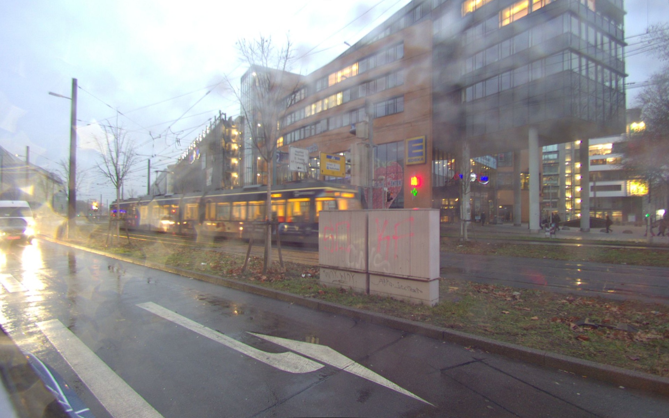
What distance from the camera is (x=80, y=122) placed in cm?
2169

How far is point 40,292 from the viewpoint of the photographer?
6908mm

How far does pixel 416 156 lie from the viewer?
3946 centimetres

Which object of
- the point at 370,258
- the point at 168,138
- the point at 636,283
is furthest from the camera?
the point at 168,138

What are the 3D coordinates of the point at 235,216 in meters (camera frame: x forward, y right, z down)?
(21.60, -5.82, 0.51)

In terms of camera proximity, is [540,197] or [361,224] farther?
[540,197]

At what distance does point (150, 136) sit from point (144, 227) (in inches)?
442

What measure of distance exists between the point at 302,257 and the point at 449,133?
32111 millimetres

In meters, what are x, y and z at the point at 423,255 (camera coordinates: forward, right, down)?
(5.27, 1.43, 0.71)

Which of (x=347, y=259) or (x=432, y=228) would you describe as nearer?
(x=432, y=228)

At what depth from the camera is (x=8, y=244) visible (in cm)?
1784

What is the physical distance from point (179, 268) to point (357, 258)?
5329mm

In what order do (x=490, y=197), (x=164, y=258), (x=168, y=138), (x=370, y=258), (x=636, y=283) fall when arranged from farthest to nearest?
1. (x=490, y=197)
2. (x=168, y=138)
3. (x=164, y=258)
4. (x=636, y=283)
5. (x=370, y=258)

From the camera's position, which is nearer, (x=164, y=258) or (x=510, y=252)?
(x=164, y=258)

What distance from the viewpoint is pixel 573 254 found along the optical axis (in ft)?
47.8

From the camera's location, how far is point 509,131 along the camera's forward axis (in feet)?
115

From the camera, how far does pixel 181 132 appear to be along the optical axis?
863 inches

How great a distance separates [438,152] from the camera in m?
44.1

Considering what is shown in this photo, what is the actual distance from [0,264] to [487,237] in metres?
31.6

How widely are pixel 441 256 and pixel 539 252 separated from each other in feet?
40.7

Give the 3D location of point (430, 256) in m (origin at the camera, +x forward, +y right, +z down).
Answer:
(5.25, 1.53, 0.71)

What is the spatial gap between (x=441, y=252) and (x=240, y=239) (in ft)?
56.9

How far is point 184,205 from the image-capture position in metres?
26.7
